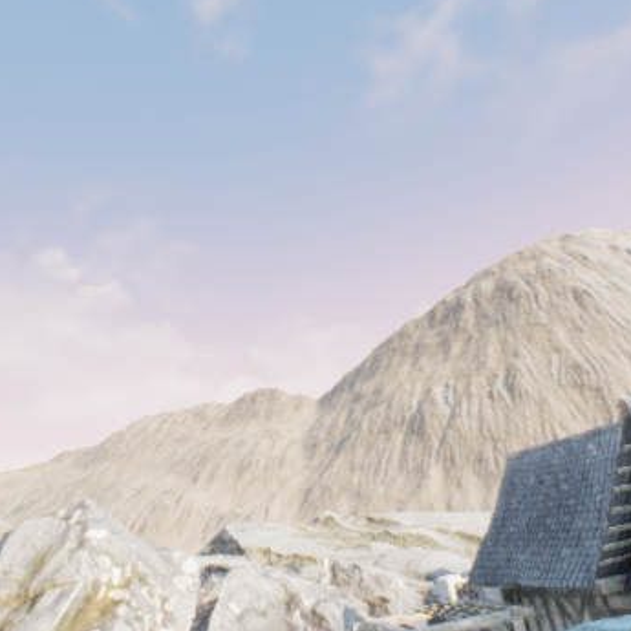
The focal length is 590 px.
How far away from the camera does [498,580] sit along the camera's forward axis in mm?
16280

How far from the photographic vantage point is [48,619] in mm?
17376

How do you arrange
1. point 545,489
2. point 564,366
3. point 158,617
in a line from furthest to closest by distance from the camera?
point 564,366, point 158,617, point 545,489

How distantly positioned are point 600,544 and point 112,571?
47.3 ft

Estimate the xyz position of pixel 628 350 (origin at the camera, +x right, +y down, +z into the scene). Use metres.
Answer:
(38.83, 3.67, 76.81)

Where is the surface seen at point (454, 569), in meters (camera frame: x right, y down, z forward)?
(5.68, 10.30, 26.74)

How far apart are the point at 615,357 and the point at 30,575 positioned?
242 ft

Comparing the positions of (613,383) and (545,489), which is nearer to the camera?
(545,489)

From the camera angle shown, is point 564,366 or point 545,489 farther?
point 564,366

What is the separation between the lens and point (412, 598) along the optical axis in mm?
23151

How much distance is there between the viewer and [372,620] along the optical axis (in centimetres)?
1611

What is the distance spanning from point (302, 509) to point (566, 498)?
71202 mm

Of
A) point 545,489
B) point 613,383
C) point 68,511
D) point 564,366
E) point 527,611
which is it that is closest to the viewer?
point 527,611

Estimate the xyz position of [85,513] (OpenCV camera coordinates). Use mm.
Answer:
(-8297, 6857, 21850)

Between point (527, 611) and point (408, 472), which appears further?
point (408, 472)

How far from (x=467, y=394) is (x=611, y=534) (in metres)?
73.1

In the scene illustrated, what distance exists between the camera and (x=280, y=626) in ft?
69.5

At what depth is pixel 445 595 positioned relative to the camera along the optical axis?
22365mm

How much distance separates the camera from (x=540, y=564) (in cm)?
1516

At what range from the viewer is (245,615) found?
20.8 meters

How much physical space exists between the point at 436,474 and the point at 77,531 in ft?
193

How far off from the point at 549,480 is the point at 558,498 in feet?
2.43

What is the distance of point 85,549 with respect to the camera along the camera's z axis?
64.8ft
